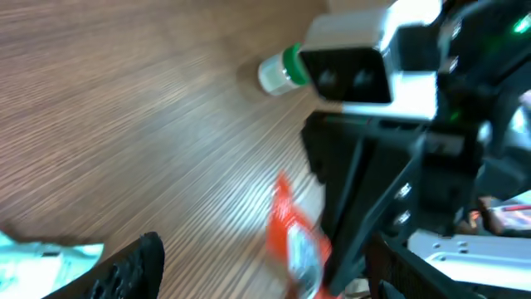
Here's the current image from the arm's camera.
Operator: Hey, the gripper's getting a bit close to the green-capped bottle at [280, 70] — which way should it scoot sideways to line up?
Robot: right
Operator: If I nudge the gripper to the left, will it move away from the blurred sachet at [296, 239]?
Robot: yes
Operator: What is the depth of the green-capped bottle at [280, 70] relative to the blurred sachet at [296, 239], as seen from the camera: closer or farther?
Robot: farther
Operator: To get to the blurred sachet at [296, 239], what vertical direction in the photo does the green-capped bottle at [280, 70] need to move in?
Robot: down
